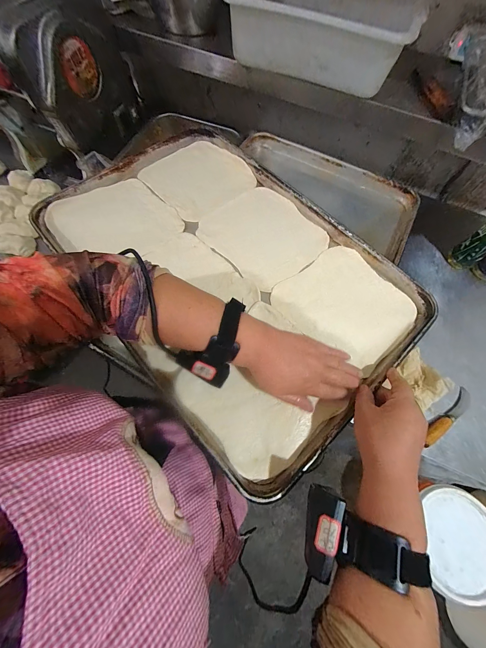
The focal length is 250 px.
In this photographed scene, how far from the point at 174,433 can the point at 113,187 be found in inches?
18.45

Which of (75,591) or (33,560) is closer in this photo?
(33,560)

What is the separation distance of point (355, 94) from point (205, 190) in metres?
0.36

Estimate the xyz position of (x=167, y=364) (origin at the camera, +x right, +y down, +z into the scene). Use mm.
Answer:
(-108, 59, 362)

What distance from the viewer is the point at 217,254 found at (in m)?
0.44

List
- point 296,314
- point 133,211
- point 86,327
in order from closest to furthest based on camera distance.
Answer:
point 86,327, point 296,314, point 133,211

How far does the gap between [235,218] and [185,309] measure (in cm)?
27.0

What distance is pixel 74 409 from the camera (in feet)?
0.79

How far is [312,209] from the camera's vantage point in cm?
46.9

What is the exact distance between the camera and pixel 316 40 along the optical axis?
440 mm

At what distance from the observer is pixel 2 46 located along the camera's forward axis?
1.462 ft

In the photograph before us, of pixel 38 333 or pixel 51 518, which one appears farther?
pixel 38 333

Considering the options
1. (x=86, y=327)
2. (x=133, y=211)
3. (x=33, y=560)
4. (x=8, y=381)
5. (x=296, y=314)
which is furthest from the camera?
(x=133, y=211)

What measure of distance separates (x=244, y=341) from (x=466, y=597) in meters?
1.16

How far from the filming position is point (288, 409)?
343 mm

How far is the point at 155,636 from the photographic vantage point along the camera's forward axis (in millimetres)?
172

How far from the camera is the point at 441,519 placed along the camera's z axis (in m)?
0.86

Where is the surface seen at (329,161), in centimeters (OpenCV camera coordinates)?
(19.9, -37.2, 57.5)

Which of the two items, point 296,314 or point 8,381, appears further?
point 296,314

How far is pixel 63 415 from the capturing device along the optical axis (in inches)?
8.95

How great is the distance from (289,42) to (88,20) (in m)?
0.41

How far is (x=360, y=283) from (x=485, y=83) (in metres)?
0.41

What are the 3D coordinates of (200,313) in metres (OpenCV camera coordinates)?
(-0.047, -0.011, 0.276)
